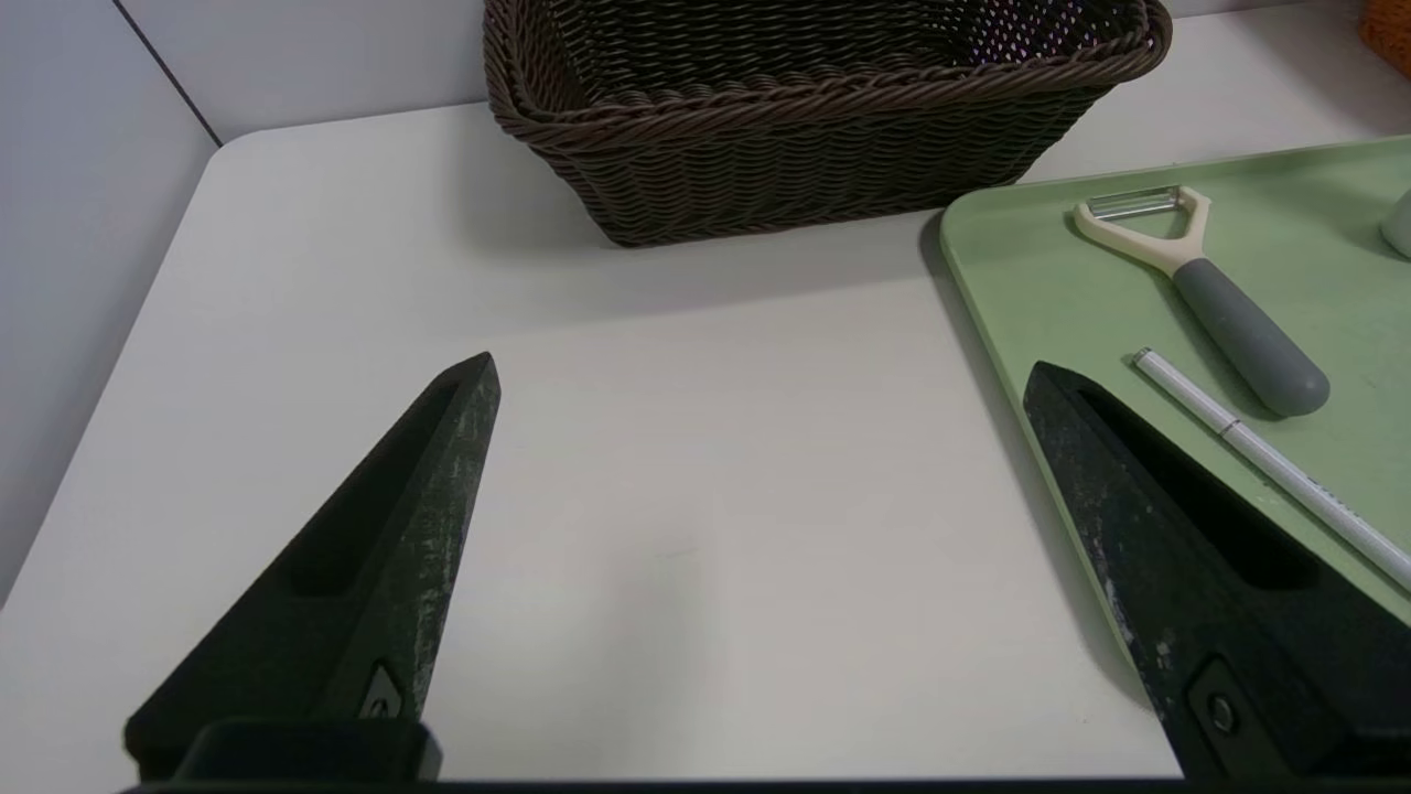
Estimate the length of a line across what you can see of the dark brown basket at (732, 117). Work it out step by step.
True span ≈ 26.3 cm
Opposite edges: (499, 122), (1073, 122)
Apparent span = 1073 − 499 = 574 px
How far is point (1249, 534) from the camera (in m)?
0.082
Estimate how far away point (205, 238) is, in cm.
41.3
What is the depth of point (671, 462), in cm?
30.7
